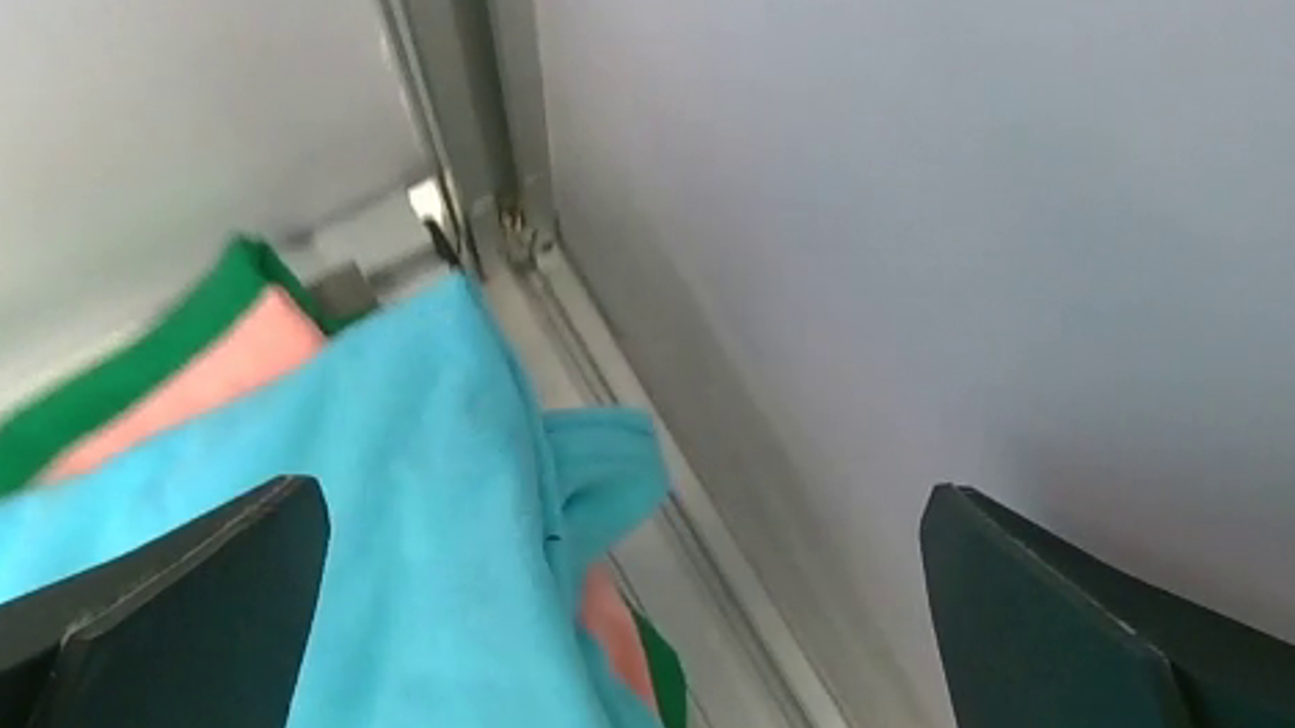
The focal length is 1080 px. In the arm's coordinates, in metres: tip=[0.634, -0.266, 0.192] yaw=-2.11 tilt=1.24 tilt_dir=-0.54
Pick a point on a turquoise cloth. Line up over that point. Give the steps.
Turquoise cloth: at (381, 718)
Spot straight below the gripper: (623, 630)
Gap right in the image ≈ -0.050 m
Gap up in the image ≈ -0.022 m
Image right, in the arm's axes = (cos(yaw), sin(yaw)) = (cos(-2.11), sin(-2.11)) = (-0.513, -0.858)
Image up, in the arm's axes = (-sin(yaw), cos(yaw)) = (0.858, -0.513)
Move = gap right · image right + gap up · image up = -0.050 · (-0.513, -0.858) + (-0.022) · (0.858, -0.513) = (0.007, 0.054) m
Target = tip + move = (0.634, -0.266) + (0.007, 0.054) = (0.641, -0.212) m
Distance to move = √(0.007² + 0.054²) = 0.054 m
Lined up before the move (within 0.02 m)? 0.054 ≥ 0.02, so no
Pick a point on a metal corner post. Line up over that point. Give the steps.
Metal corner post: at (422, 84)
Spot straight below the gripper: (623, 630)
Gap right in the image ≈ -0.049 m
Gap up in the image ≈ 0.123 m
Image right, in the arm's axes = (cos(yaw), sin(yaw)) = (cos(-2.11), sin(-2.11)) = (-0.513, -0.858)
Image up, in the arm's axes = (-sin(yaw), cos(yaw)) = (0.858, -0.513)
Move = gap right · image right + gap up · image up = -0.049 · (-0.513, -0.858) + 0.123 · (0.858, -0.513) = (0.131, -0.021) m
Target = tip + move = (0.634, -0.266) + (0.131, -0.021) = (0.765, -0.287) m
Distance to move = √(0.131² + (-0.021)²) = 0.133 m
Lined up before the move (within 0.02 m)? 0.133 ≥ 0.02, so no
